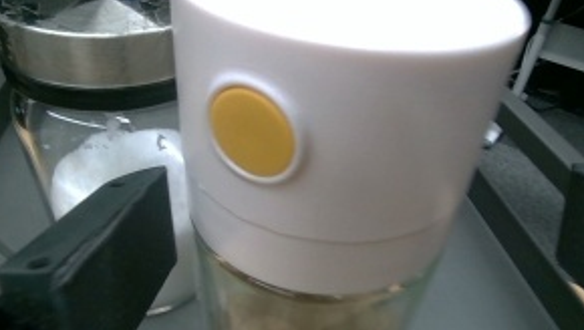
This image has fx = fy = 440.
Q1. Can you tell how far the spot at pixel (544, 1) is from the camera?
A1. about 2.01 m

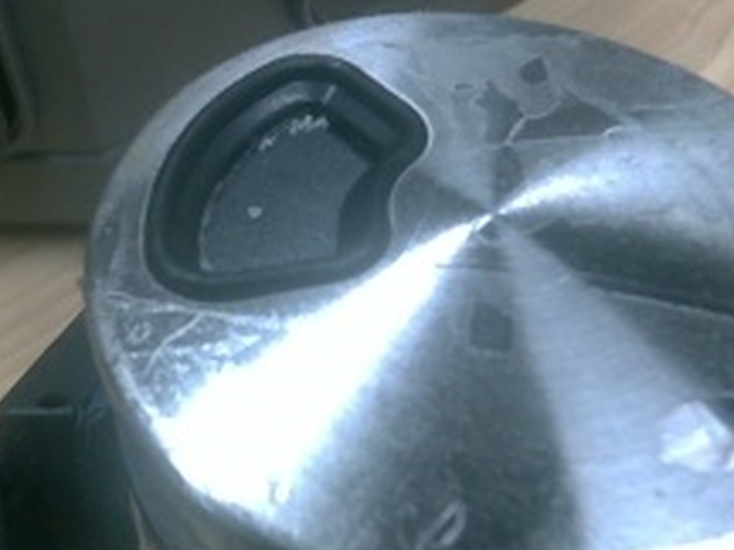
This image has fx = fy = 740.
Q2. Can you tell how far the spot at pixel (56, 314) is from the camera?
A2. about 0.16 m

